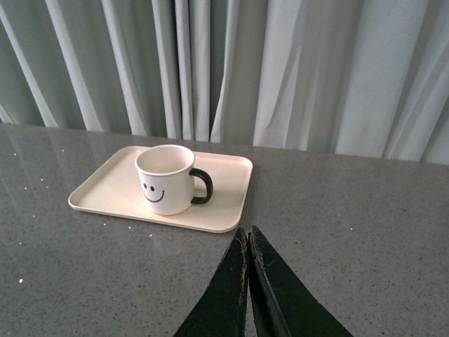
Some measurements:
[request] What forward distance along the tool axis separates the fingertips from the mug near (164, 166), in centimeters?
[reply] Approximately 35.8 centimeters.
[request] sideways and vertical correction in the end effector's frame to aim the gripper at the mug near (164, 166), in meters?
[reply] Left 0.116 meters, down 0.171 meters.
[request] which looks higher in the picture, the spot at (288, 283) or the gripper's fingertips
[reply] The gripper's fingertips.
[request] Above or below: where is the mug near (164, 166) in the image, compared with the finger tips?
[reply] Above.
